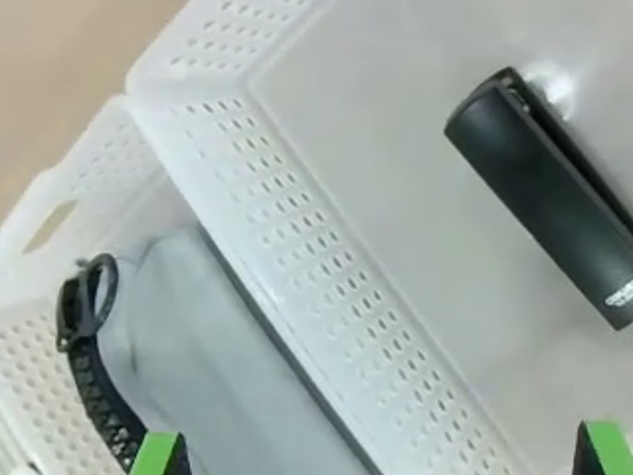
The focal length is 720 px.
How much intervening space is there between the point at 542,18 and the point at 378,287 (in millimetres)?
148

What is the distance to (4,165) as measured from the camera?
0.460 m

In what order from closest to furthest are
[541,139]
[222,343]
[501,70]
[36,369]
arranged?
[541,139] < [501,70] < [222,343] < [36,369]

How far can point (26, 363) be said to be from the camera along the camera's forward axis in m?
0.427

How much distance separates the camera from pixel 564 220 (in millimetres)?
260

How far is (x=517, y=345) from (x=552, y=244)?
0.076 meters

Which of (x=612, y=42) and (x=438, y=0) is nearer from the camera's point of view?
(x=612, y=42)

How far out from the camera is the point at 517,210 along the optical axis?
0.264m

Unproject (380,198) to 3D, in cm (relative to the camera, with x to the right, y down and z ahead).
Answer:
(3.1, -1.8, 34.2)

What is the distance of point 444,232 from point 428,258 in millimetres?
15

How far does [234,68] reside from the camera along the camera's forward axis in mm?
347

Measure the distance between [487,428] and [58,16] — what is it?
34.4cm

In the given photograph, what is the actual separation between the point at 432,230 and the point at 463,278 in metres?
0.027

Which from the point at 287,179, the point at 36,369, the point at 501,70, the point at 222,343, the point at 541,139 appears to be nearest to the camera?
the point at 541,139

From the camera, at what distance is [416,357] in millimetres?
335

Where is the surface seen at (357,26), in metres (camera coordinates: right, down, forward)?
(0.018, -0.100, 0.332)

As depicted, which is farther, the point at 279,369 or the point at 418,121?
the point at 279,369

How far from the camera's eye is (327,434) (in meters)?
0.372

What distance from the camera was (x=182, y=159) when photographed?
1.009ft

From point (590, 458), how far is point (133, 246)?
30.4cm

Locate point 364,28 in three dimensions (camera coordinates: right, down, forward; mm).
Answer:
(22, -99, 330)

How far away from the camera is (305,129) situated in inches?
13.94

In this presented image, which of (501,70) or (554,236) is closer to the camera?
(554,236)
